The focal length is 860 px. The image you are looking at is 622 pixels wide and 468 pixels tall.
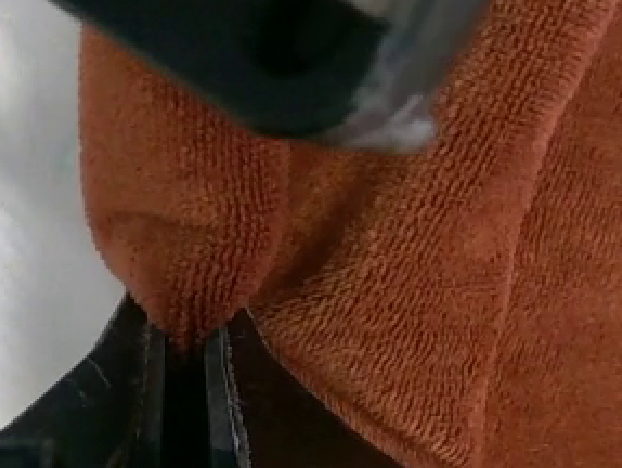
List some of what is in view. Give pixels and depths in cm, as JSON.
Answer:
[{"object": "rust-brown towel", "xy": [568, 213], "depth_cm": 17.3}]

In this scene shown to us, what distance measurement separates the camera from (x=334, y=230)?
0.145 metres

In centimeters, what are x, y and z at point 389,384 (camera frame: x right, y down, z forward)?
(1.3, 2.6, 15.0)

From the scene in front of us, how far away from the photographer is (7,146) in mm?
148

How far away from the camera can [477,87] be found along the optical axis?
5.58 inches

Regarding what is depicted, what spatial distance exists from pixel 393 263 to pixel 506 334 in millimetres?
39

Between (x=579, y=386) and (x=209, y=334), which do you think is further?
(x=579, y=386)

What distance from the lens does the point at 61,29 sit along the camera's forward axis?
0.146 m

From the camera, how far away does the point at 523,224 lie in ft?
0.556

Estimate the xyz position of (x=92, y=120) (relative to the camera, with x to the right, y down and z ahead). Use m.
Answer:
(-0.033, -0.017, 0.126)

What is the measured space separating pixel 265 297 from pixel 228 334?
28mm

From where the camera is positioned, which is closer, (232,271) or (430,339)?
(232,271)

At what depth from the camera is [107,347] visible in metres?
0.110

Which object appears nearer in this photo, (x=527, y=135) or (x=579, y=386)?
(x=527, y=135)

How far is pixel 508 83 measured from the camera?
5.60 inches

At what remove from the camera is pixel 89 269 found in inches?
6.14

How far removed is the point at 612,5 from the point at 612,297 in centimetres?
6.1

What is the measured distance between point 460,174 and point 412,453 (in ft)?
0.165
